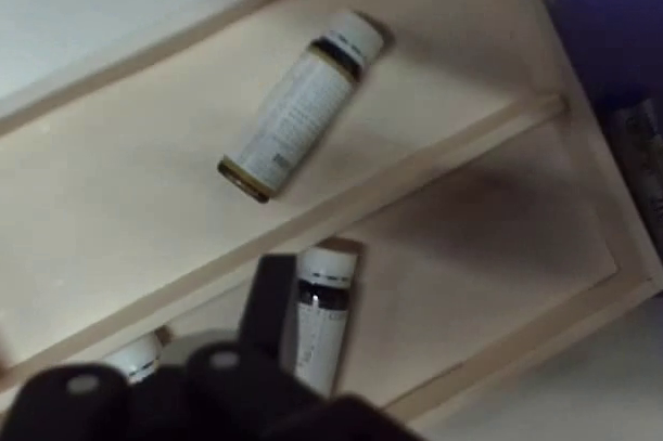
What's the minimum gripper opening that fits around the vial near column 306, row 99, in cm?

2.4 cm

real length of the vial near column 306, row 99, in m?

0.079 m

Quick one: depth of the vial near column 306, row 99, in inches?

11.5 in

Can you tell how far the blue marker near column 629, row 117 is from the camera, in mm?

320 mm

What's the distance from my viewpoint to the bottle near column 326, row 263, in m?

0.315 m

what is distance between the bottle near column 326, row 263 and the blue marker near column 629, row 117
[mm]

135 mm

